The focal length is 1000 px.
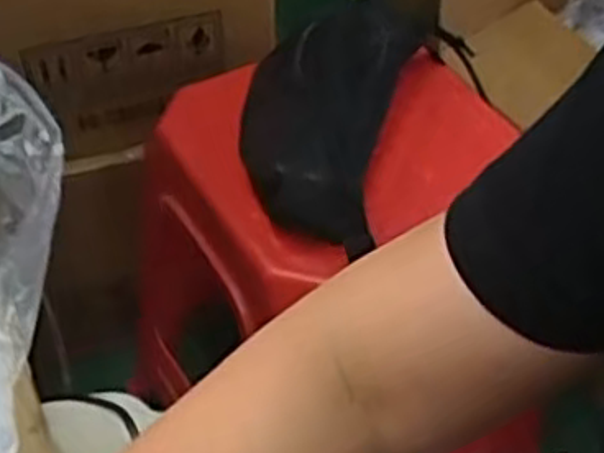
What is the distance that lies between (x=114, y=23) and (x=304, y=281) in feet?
1.35

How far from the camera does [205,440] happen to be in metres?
0.36

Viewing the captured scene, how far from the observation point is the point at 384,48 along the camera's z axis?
0.87m

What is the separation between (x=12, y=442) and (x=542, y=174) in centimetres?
25.9

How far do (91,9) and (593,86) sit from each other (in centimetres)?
77.4

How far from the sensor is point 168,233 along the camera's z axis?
1.18m

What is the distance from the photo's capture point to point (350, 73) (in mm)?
843

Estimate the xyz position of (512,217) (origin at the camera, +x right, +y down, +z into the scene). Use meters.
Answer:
(0.070, -0.003, 0.332)

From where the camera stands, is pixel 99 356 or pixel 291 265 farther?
pixel 99 356

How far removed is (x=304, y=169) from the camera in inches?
31.18

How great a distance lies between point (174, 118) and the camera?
0.89 meters

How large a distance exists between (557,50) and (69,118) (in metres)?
0.64

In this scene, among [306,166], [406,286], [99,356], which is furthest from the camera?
[99,356]

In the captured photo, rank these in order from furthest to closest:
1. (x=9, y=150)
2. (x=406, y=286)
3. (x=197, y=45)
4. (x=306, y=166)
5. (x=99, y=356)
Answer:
(x=99, y=356)
(x=197, y=45)
(x=306, y=166)
(x=9, y=150)
(x=406, y=286)

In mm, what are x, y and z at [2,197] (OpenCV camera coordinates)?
(-163, -16, 549)

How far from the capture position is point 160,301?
4.007 feet

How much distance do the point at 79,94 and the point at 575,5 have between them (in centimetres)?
66.4

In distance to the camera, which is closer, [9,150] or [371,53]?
[9,150]

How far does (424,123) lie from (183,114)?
0.705 ft

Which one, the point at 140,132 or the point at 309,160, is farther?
the point at 140,132

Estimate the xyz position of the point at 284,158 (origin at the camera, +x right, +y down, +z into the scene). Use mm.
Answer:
(-14, -54, 796)

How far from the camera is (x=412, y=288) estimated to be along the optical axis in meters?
0.36

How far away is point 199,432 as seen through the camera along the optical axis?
367 millimetres
